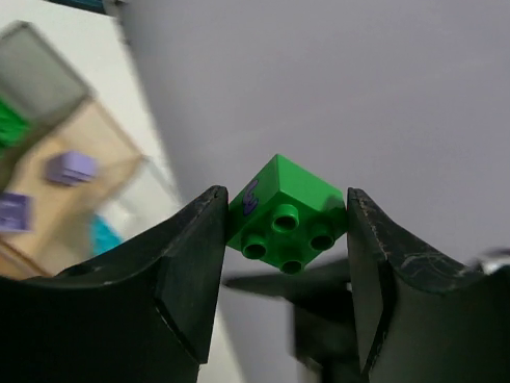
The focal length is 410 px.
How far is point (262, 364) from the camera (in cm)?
63.7
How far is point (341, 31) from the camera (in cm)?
53.5
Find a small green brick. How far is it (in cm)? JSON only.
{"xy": [287, 216], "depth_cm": 12.3}
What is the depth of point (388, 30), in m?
0.520
